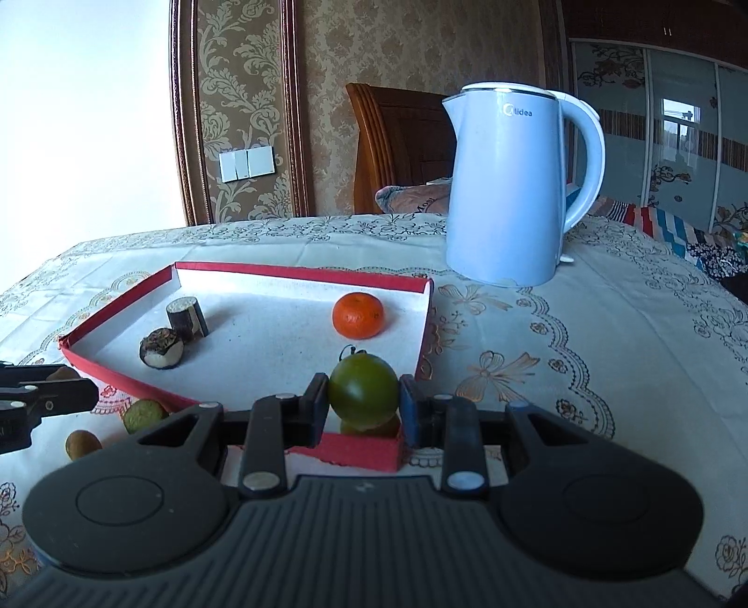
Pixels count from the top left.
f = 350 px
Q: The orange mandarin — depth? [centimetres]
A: I'd estimate 28.4 centimetres.
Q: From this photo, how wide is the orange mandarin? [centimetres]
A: Looks like 4.4 centimetres.
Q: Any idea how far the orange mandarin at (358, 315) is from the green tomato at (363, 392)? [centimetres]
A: ~15.7 centimetres
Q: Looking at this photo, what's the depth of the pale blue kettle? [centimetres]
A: The depth is 34.7 centimetres.
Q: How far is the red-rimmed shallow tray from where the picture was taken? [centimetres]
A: Roughly 17.1 centimetres from the viewpoint.
